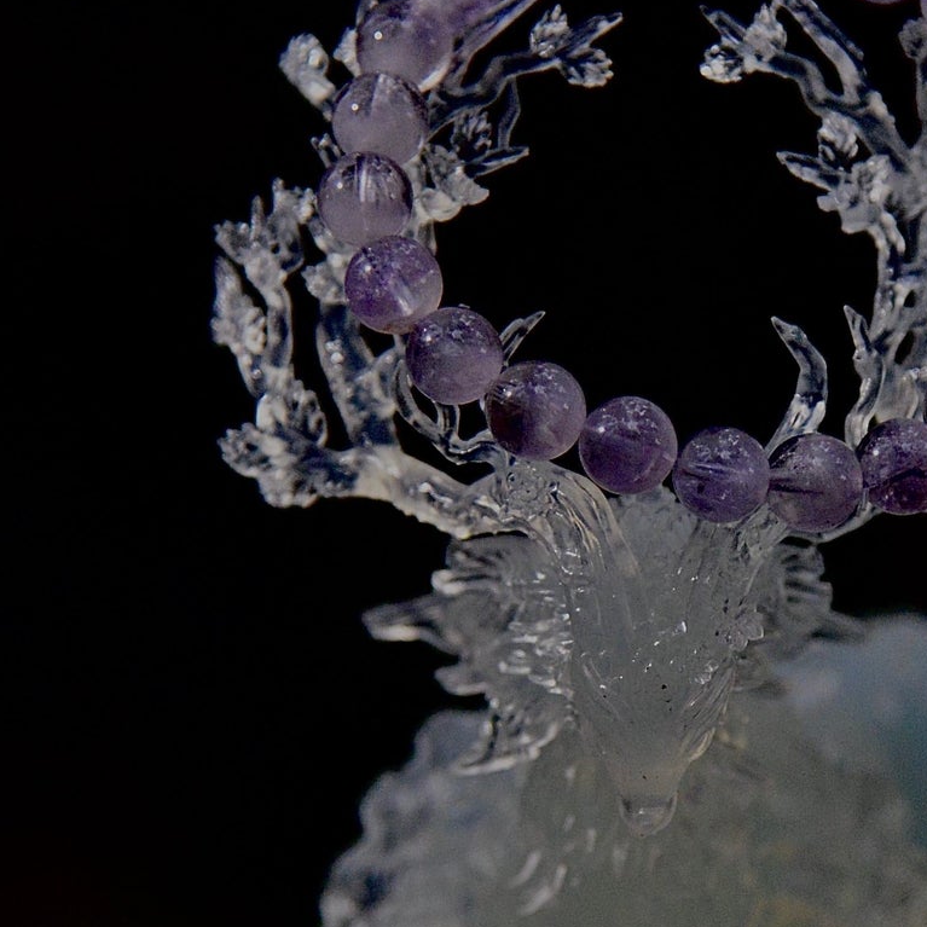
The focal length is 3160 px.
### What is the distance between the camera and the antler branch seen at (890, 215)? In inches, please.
11.0 in

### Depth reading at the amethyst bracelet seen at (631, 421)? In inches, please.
10.4 in

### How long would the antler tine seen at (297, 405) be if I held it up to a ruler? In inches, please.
1.3 in

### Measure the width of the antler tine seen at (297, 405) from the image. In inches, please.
0.7 in

